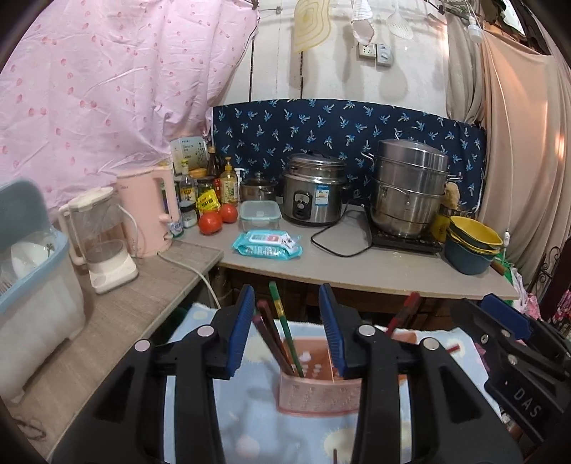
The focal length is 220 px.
1. whats closer to the camera the counter seen at (357, 268) or the rice cooker seen at (314, 194)
[1] the counter [2] the rice cooker
1
2. whats closer to the camera the side table seen at (106, 314) or the pink perforated utensil holder seen at (317, 392)
[1] the side table [2] the pink perforated utensil holder
2
3. whats closer to the camera the surface at (378, 262) or the surface at (173, 201)
[1] the surface at (173, 201) [2] the surface at (378, 262)
1
